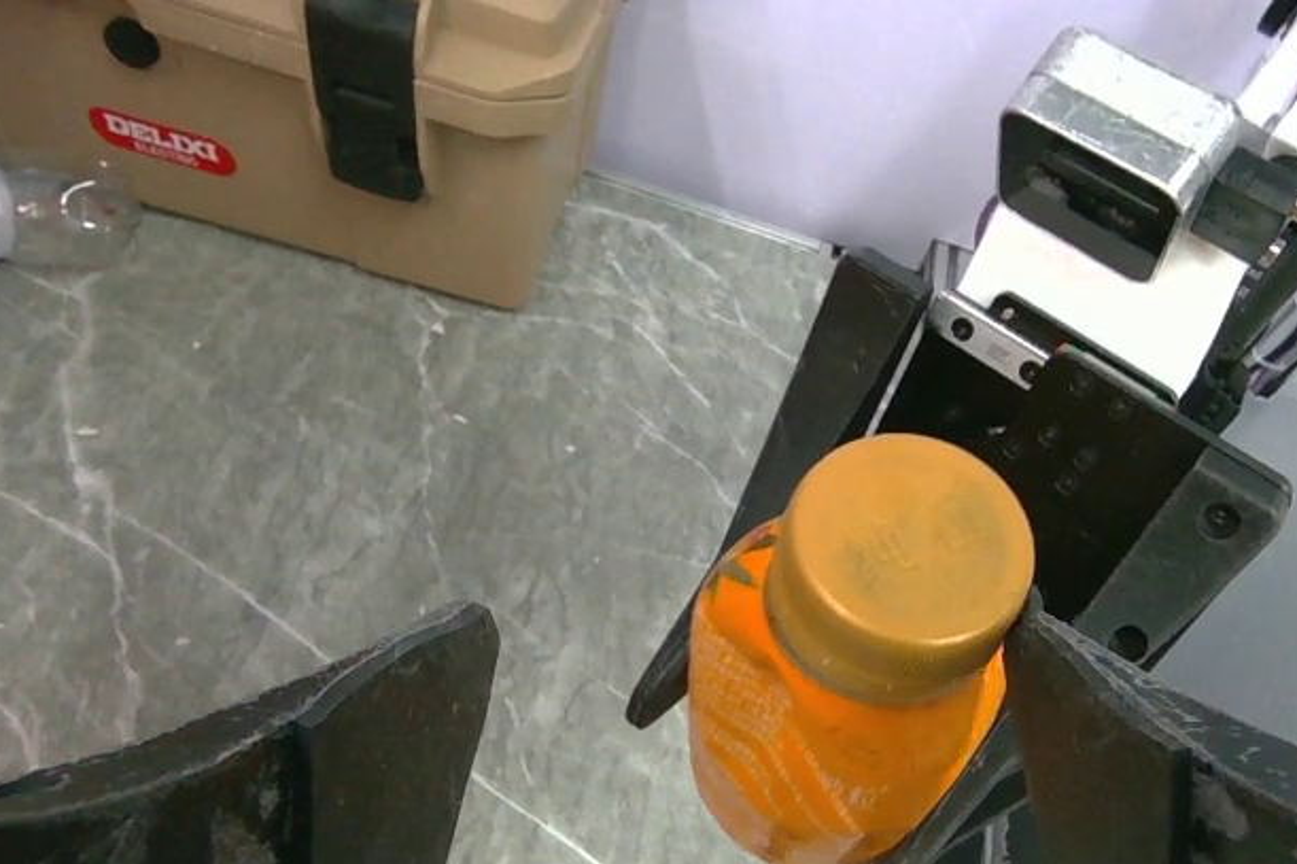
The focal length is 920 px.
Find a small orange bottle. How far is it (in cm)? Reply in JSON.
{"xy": [856, 610], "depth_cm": 13.3}
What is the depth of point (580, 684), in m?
0.475
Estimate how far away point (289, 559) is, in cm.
47.0
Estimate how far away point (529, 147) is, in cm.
48.6
